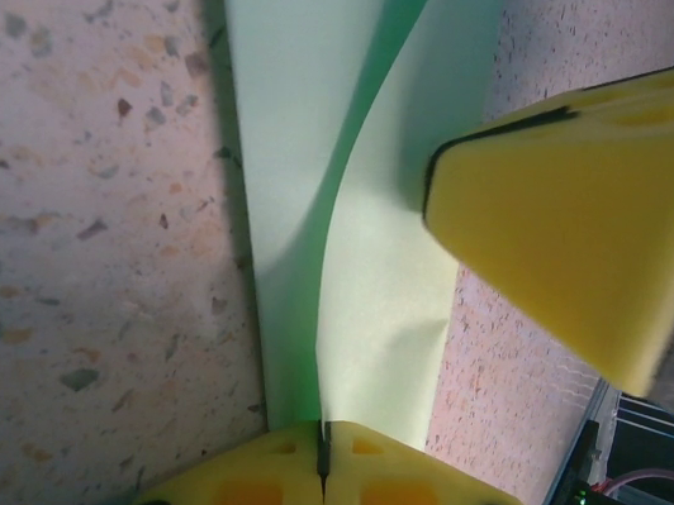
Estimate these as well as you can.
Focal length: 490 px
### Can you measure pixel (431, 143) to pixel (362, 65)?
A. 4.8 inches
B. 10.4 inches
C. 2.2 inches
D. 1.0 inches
D. 1.0 inches

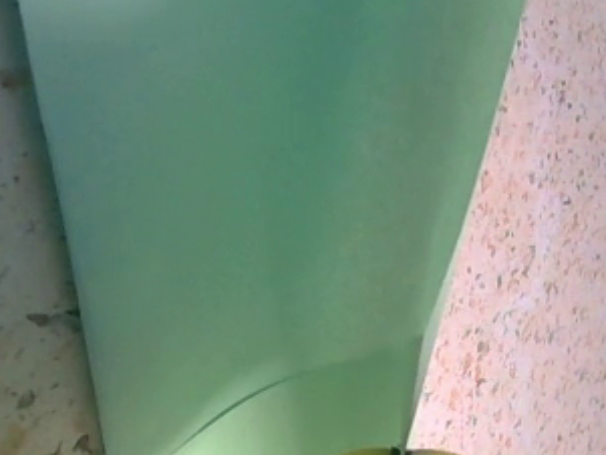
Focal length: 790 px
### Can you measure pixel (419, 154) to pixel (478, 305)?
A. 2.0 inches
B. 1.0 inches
A. 2.0 inches

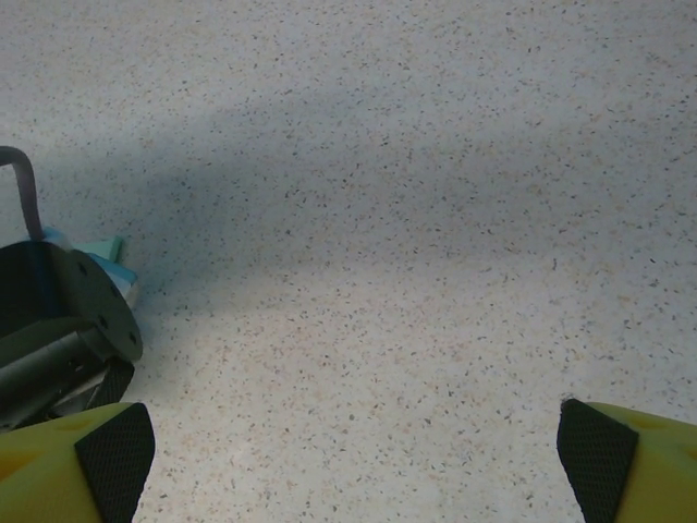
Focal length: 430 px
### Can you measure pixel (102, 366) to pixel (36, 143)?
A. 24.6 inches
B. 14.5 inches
B. 14.5 inches

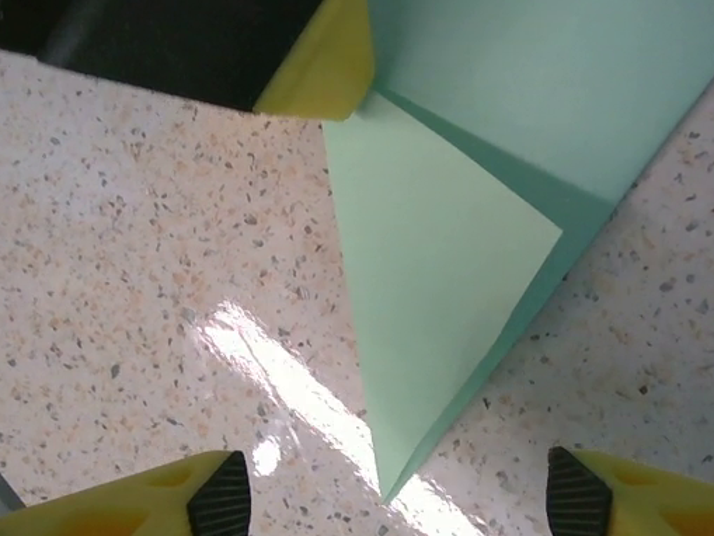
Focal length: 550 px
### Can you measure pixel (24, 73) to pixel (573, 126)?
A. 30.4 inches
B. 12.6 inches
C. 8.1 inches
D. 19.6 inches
C. 8.1 inches

